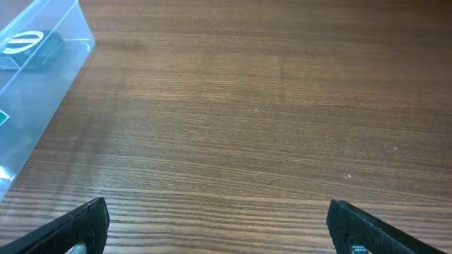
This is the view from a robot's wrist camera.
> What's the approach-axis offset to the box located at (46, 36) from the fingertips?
roughly 197 millimetres
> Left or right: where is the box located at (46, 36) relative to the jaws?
left
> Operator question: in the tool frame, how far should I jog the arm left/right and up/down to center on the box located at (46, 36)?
199 millimetres to the left, 57 millimetres up
